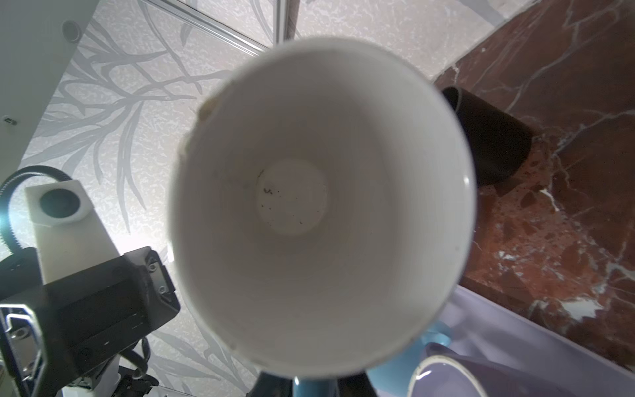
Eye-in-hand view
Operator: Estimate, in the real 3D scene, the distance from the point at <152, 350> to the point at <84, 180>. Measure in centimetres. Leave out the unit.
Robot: 51.4
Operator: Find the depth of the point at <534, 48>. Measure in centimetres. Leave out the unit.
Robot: 28.7
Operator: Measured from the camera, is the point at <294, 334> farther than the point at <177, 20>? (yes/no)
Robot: No
